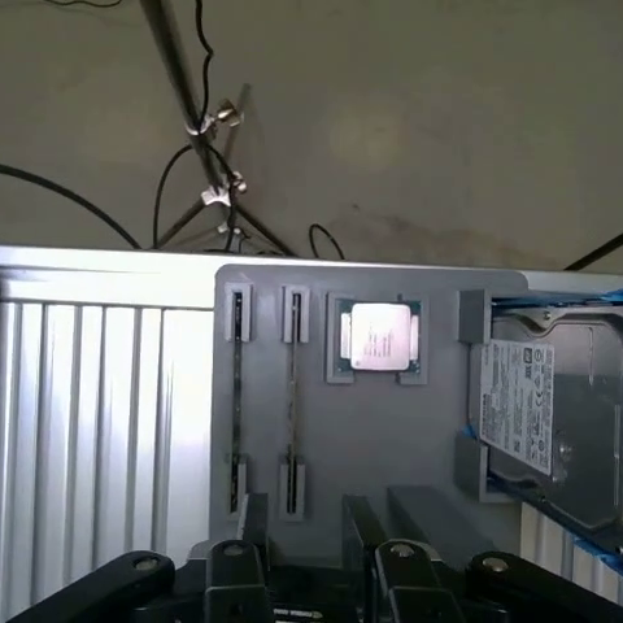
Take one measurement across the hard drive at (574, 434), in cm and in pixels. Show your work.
Real size ≈ 10.1 cm
Endpoints: (573, 307), (576, 535)
Apparent size = sqrt((576 - 573)^2 + (535 - 307)^2) = 228 px
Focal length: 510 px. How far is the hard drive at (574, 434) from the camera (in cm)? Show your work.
Distance from the camera = focal length * real size / apparent size = 510 * 10.1 / 228 = 22.6 cm
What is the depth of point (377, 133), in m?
1.198
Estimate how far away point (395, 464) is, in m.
0.336
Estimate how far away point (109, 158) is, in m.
1.179
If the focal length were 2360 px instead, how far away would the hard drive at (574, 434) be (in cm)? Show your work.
Distance from the camera = focal length * real size / apparent size = 2360 * 10.1 / 228 = 104.5 cm
